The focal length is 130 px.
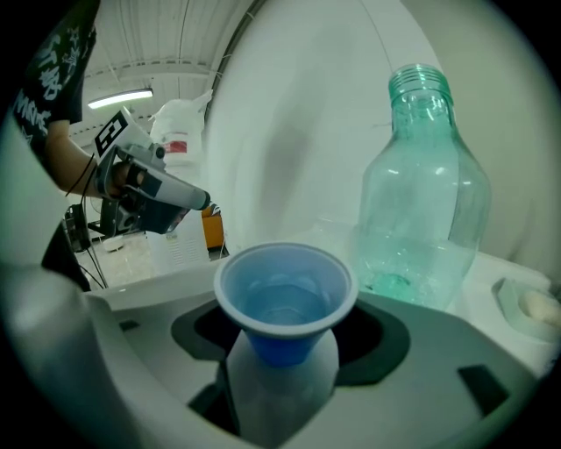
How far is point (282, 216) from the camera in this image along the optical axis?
47.6 centimetres

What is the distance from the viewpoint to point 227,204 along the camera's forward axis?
3.983ft

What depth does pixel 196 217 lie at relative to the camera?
1.861 ft

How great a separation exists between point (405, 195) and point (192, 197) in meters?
0.312

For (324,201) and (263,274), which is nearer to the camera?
(263,274)

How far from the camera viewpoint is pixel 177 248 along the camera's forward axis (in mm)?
531

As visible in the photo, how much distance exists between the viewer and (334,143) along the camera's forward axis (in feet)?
0.875

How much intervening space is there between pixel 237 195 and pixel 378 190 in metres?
0.852

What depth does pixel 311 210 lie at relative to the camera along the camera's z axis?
0.360 meters

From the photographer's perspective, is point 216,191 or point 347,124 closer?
point 347,124

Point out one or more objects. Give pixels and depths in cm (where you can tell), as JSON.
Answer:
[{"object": "blue plastic cup", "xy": [282, 294], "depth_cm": 10.0}, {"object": "clear green-tinted bottle", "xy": [422, 203]}]

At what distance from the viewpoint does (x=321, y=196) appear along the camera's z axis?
0.327 metres

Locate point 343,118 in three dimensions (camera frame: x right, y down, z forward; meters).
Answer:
(0.131, -0.231, 0.233)

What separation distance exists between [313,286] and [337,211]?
23.6 cm

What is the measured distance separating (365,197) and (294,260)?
223 millimetres

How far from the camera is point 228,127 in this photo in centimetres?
93.8

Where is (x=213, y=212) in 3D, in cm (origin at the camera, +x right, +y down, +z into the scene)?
(-93.1, -13.7, 162.6)

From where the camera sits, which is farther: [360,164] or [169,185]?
[360,164]
